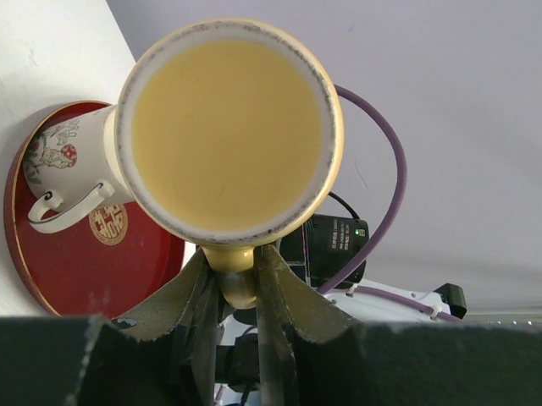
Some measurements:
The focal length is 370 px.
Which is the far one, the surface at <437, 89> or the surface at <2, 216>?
the surface at <437, 89>
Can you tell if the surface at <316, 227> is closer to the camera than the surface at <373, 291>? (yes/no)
yes
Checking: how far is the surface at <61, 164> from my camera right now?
around 13.6 inches
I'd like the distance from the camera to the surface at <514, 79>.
around 21.9 inches
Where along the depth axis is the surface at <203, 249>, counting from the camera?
around 4.5 inches
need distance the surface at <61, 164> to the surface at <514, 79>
around 24.2 inches
